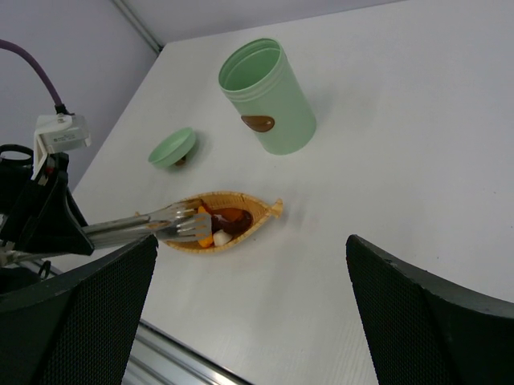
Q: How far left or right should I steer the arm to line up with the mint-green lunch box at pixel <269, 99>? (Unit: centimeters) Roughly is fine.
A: 2 cm right.
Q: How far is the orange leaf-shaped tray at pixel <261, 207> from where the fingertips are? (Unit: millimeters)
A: Approx. 310 mm.
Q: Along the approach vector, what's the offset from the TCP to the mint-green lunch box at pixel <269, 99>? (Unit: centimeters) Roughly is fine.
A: Approx. 31 cm.
